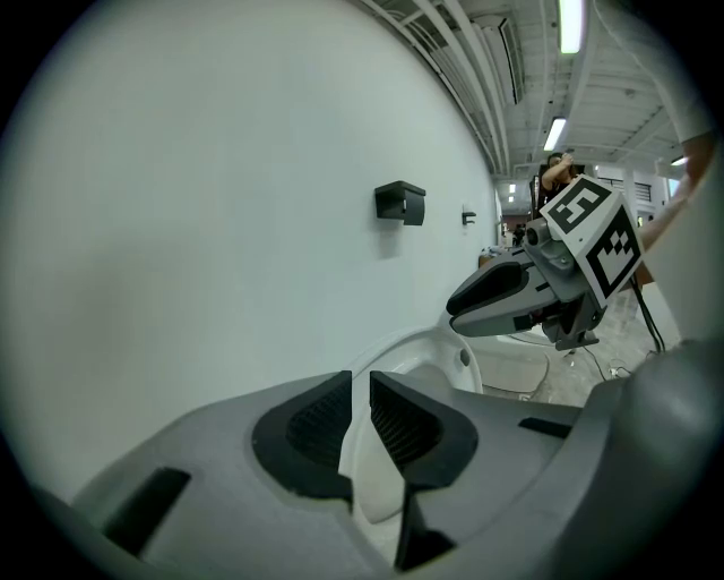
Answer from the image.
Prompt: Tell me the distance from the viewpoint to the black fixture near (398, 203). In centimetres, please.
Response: 48.8

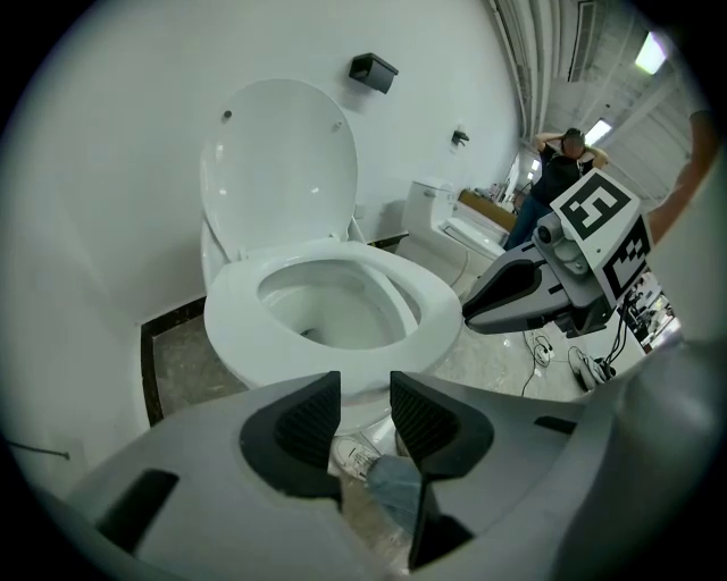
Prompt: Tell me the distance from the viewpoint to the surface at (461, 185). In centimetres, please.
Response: 174.4

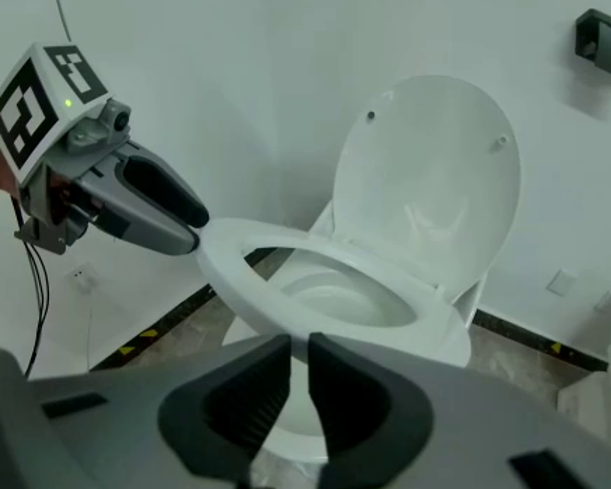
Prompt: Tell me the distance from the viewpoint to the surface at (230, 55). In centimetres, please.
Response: 56.5

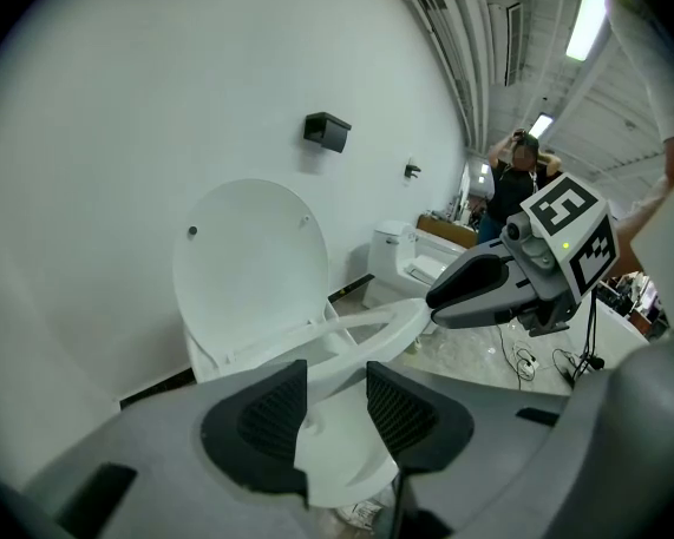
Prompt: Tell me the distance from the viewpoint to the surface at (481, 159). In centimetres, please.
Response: 374.4

